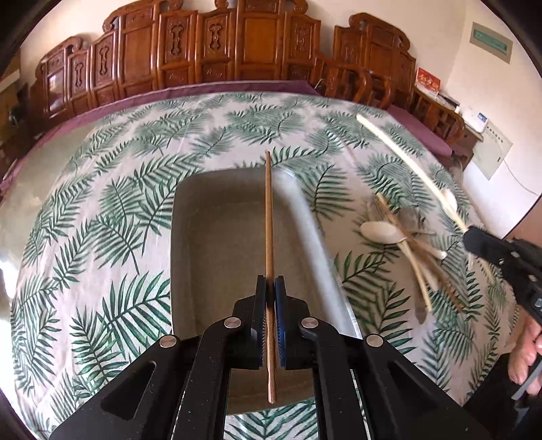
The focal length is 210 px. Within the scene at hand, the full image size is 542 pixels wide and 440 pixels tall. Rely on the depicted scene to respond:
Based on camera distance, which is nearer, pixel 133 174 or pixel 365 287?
pixel 365 287

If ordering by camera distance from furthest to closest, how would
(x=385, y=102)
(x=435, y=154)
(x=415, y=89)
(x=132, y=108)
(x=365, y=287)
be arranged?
1. (x=415, y=89)
2. (x=435, y=154)
3. (x=385, y=102)
4. (x=132, y=108)
5. (x=365, y=287)

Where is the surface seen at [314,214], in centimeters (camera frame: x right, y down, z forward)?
(5.5, -2.0, 25.5)

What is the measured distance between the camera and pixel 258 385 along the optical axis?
14.1 cm

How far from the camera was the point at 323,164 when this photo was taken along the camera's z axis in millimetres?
320

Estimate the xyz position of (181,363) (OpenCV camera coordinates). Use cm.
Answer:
(-3.3, 4.9, 6.1)

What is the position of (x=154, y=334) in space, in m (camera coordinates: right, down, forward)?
(-0.106, 0.096, 0.153)

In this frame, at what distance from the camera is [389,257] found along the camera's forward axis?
22.9cm

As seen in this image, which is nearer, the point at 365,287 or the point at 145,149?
the point at 365,287

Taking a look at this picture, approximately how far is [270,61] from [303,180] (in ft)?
3.519

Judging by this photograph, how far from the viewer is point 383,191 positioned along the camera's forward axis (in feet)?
0.995

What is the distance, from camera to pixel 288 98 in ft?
1.638

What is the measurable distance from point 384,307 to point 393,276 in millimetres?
44

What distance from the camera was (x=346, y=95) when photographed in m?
0.711

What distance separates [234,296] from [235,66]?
3.971 feet

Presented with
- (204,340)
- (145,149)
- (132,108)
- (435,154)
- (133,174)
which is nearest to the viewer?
(204,340)

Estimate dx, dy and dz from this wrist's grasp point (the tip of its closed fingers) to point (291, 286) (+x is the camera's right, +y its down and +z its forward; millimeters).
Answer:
(21, 20, 67)

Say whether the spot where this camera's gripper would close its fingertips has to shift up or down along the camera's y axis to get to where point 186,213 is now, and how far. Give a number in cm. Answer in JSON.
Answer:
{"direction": "up", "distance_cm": 5.3}

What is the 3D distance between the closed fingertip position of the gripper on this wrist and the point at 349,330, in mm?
70

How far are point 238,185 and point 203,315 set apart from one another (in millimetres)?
139

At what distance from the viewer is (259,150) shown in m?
0.325

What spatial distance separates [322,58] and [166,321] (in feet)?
4.256

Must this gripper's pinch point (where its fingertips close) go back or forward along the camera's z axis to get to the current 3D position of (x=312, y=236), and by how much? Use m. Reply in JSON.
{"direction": "forward", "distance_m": 0.052}

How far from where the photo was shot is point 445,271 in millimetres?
224

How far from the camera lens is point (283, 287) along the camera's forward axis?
4.16 inches

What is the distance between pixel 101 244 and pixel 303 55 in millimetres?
1307
